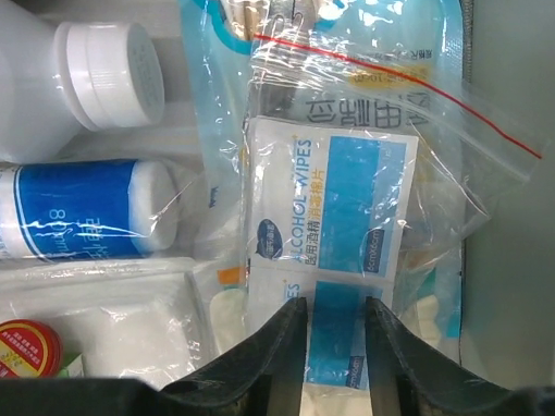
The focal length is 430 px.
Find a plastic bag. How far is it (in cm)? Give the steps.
Pixel: (392, 188)
Opposite edges: (249, 289), (419, 72)
Size in the image = √((419 - 249)² + (289 - 72)²) = 276 px
Real size ≈ 9.0 cm
Depth = focal length × real size / size in the image = 430 × 9.0 / 276 = 14.0 cm
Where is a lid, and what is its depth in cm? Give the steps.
Pixel: (109, 58)
Opposite edges: (106, 23), (117, 126)
Size in the image = √((117 - 106)² + (126 - 23)²) = 104 px
Real size ≈ 2.7 cm
Depth = focal length × real size / size in the image = 430 × 2.7 / 104 = 11.2 cm
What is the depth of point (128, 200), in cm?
12.8
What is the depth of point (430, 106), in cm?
13.7
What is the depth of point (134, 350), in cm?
15.7
